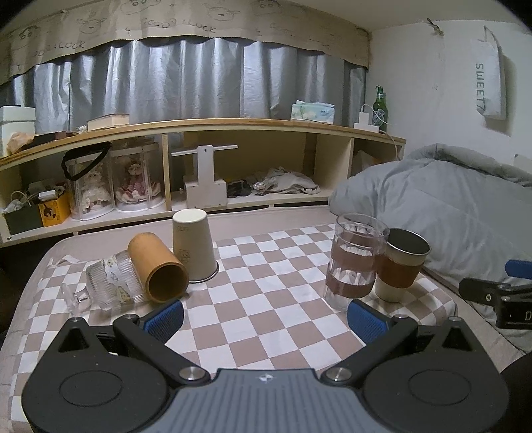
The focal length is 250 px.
Determine the length of the cream paper cup.
a: 12.4 centimetres
b: 7.1 centimetres
c: 21.4 centimetres
=> a
Tell me how far it is between the checkered cloth near (266, 266) and the cream paper cup near (195, 248).
a: 6.7 centimetres
b: 3.3 centimetres
c: 1.7 centimetres
d: 13.5 centimetres
=> d
nearer the camera? the checkered cloth or the grey duvet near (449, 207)
a: the grey duvet
b: the checkered cloth
=> b
Next: the cream paper cup or the brown sleeve, which is closer to the camera?
a: the brown sleeve
b: the cream paper cup
=> a
